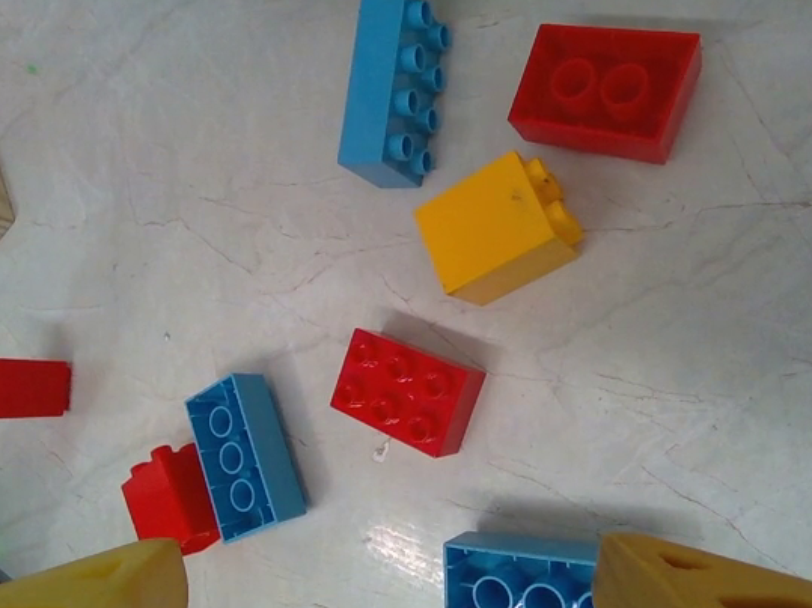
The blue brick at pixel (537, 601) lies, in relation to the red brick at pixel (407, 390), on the right side of it in the image.
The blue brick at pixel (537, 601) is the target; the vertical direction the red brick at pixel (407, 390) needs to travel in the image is down.
